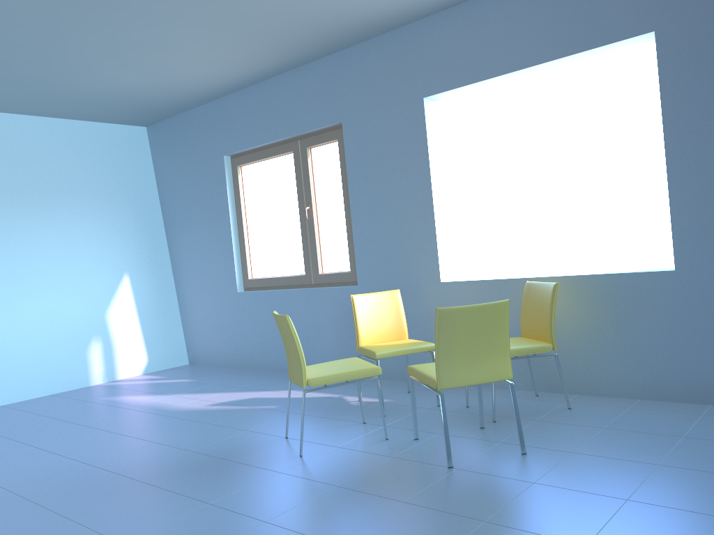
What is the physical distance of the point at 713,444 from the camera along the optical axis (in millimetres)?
2651

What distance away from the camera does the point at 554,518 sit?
211 cm

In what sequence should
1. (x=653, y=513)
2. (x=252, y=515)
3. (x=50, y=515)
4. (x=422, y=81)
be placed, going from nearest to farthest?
(x=653, y=513)
(x=252, y=515)
(x=50, y=515)
(x=422, y=81)

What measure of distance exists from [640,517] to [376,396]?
2.22m

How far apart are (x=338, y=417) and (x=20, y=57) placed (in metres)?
3.20

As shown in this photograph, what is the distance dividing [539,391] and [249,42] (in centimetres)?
304

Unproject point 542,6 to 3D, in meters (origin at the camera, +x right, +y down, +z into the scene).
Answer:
(1.09, -1.53, 3.63)

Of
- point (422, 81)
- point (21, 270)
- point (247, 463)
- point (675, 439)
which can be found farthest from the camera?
point (21, 270)

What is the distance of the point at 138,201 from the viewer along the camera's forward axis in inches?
246

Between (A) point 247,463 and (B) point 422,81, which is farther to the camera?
(B) point 422,81

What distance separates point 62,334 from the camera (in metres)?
5.46

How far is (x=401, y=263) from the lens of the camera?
4.45m

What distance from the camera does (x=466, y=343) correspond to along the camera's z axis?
2715 millimetres

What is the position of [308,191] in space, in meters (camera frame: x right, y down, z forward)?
(-0.40, -0.63, 5.09)

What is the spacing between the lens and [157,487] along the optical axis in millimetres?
2799

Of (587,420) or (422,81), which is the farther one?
(422,81)

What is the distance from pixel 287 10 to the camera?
3.81 m

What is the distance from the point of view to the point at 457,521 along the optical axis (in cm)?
216

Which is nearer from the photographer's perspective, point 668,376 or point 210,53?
point 668,376

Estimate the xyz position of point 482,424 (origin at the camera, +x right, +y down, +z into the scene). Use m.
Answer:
(0.65, 0.81, 3.19)

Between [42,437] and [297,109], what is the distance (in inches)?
118

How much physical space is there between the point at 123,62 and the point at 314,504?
3.50 m

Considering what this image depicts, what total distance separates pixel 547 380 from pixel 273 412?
68.1 inches
